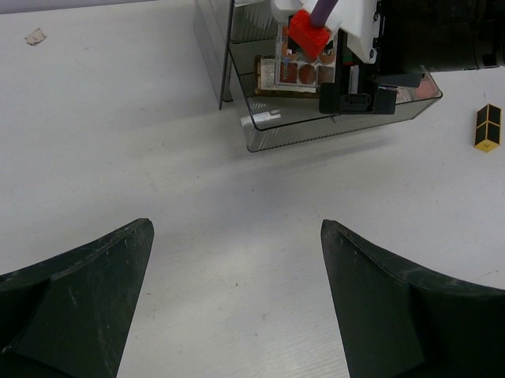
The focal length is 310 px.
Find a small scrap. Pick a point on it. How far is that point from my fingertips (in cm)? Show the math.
Where the fingertips would meet: at (235, 226), depth ≈ 14.9 cm
Small scrap: at (35, 35), depth ≈ 42.9 cm
Ahead = object depth − fingertip depth = 42.9 − 14.9 = 28.0 cm
Right of the fingertips ≈ -29.0 cm
Down from the fingertips ≈ -23.7 cm
Distance = √(ahead² + right² + down²) = √(28.0² + (-29.0)² + (-23.7)²) = 46.8 cm
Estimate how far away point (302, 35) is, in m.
0.173
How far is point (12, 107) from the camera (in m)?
0.386
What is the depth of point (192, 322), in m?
0.325
